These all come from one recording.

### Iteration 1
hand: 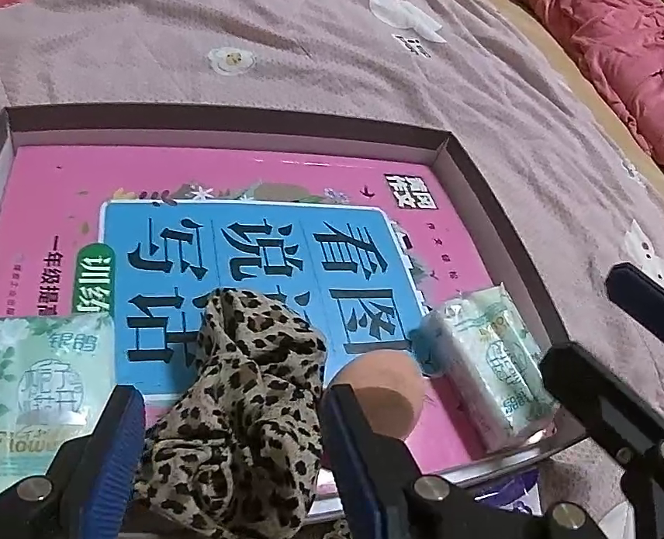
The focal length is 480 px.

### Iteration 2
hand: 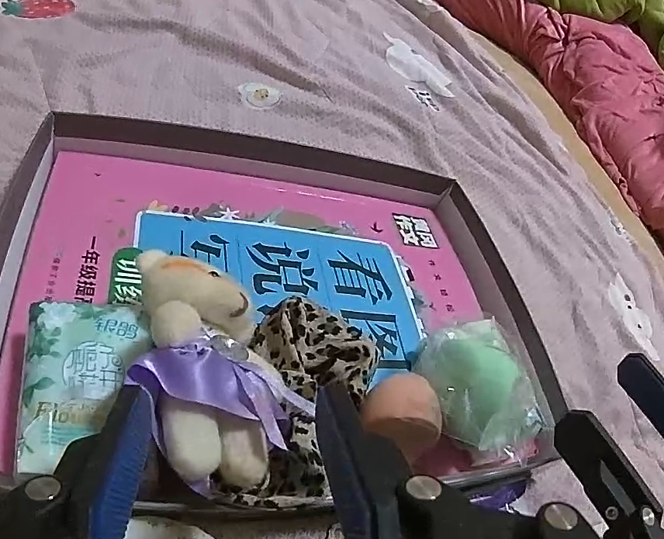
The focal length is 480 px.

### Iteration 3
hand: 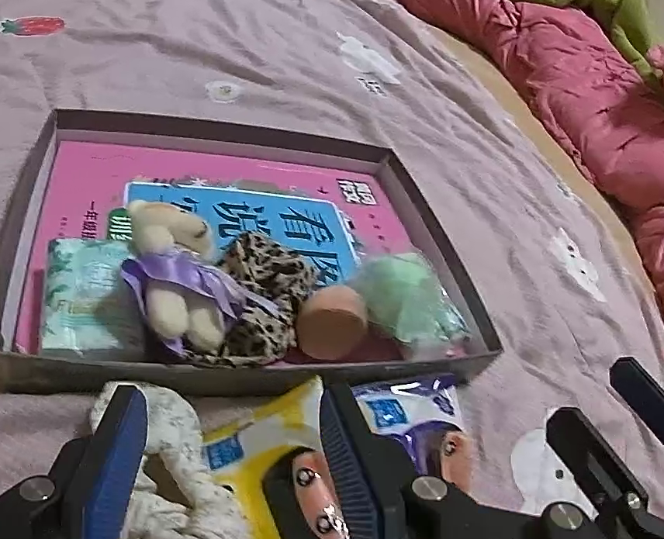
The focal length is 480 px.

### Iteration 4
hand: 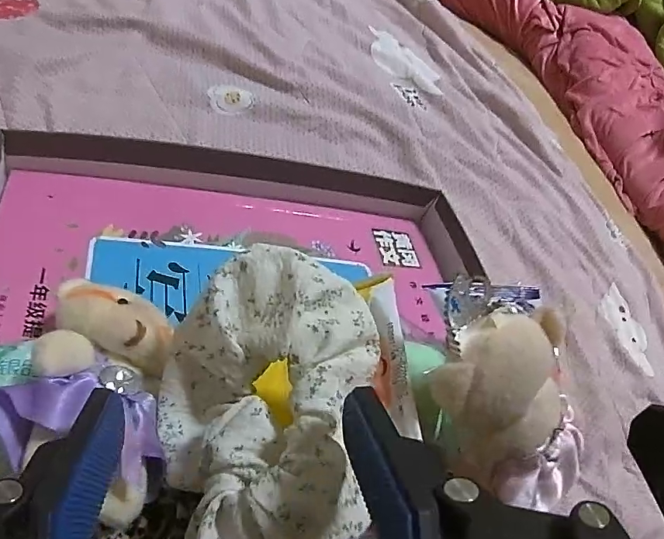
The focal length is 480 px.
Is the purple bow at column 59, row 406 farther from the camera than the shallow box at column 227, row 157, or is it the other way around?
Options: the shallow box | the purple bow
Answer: the shallow box
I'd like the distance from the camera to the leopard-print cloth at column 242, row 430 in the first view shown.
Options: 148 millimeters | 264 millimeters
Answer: 148 millimeters
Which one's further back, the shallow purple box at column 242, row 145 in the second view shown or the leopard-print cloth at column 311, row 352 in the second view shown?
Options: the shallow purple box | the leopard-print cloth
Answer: the shallow purple box
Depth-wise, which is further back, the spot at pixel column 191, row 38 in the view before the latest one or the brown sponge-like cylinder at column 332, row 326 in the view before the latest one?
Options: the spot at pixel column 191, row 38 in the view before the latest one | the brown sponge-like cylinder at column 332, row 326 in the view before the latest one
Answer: the spot at pixel column 191, row 38 in the view before the latest one
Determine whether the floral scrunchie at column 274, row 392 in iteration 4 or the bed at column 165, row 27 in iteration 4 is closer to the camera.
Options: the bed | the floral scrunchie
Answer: the floral scrunchie
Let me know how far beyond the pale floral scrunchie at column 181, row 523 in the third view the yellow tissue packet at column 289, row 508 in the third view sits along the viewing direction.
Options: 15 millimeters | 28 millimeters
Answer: 28 millimeters
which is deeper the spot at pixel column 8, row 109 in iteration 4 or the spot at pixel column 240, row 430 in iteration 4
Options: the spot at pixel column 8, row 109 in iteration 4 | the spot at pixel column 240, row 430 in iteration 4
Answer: the spot at pixel column 8, row 109 in iteration 4
